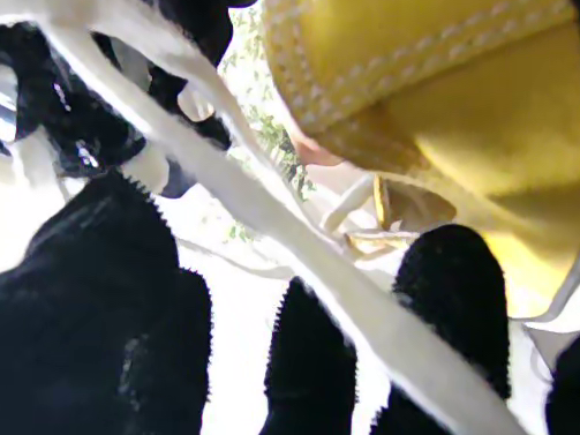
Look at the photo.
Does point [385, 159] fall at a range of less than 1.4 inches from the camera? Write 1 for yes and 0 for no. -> 0
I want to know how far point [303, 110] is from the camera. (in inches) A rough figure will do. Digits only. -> 3
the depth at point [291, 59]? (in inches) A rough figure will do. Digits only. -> 3
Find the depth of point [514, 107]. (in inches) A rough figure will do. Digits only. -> 3
